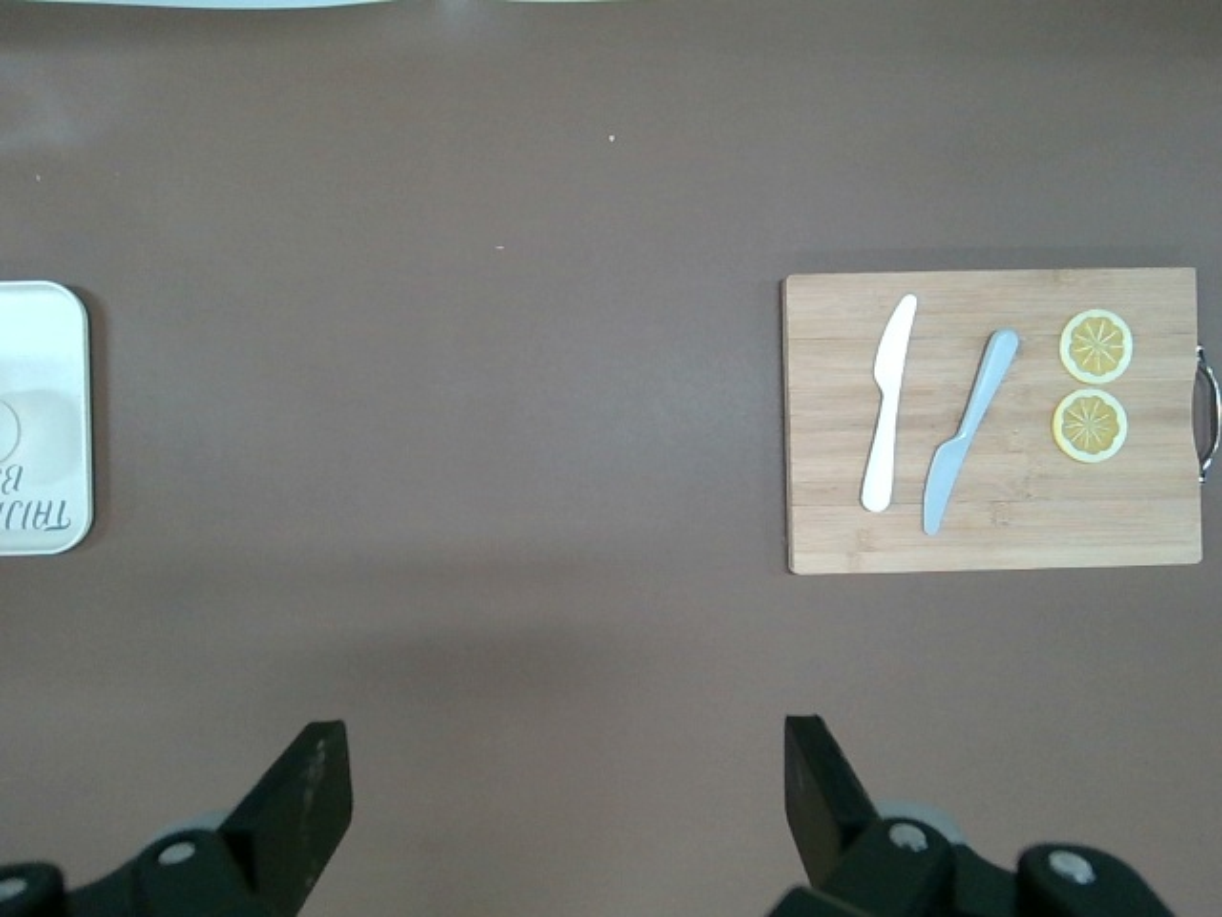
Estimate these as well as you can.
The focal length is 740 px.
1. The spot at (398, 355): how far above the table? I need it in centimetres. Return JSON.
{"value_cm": 0.0}
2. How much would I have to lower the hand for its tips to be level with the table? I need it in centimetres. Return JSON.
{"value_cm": 43.3}
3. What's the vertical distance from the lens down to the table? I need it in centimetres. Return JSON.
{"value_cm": 59.7}
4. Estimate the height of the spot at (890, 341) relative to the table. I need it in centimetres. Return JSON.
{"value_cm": 1.6}
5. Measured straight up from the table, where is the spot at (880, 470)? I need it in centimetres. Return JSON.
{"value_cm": 1.9}
